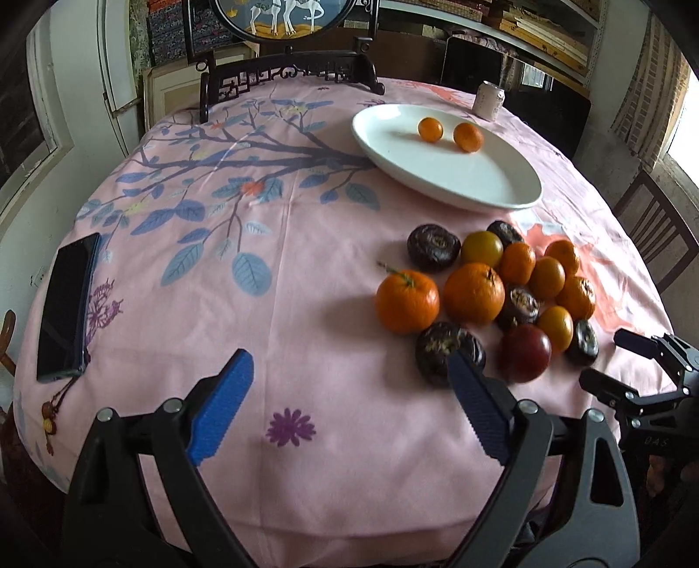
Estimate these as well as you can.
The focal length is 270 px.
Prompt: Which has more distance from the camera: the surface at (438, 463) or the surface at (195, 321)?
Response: The surface at (195, 321).

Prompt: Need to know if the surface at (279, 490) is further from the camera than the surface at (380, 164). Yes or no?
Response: No.

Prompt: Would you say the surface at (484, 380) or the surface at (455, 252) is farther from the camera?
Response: The surface at (455, 252).

